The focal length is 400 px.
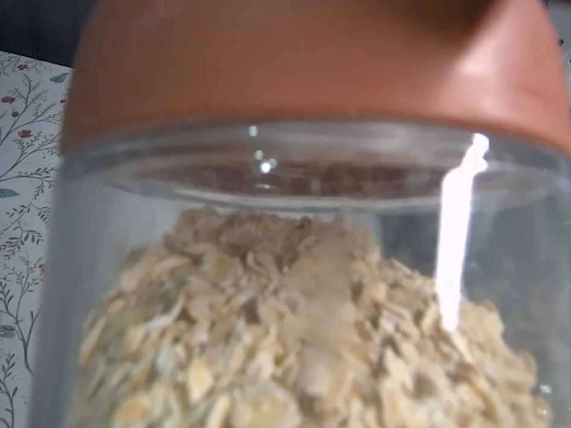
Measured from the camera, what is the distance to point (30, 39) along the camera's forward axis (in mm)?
650

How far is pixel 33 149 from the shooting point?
1.734 feet

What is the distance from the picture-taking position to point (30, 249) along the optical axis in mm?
440

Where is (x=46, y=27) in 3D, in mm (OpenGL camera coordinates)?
(-376, 278, -637)

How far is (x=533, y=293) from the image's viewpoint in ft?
0.225

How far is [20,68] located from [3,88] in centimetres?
5.4

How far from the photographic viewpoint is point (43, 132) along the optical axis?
21.66 inches

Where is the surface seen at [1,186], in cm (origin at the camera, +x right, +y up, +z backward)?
(-32.2, 3.2, -48.1)

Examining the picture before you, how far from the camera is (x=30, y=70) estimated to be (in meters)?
0.625

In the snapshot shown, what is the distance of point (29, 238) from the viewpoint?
44.8cm

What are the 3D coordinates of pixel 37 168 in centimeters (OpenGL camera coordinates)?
(-30.0, 5.5, -50.9)

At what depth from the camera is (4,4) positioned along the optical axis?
24.21 inches

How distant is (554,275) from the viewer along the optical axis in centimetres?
7.4
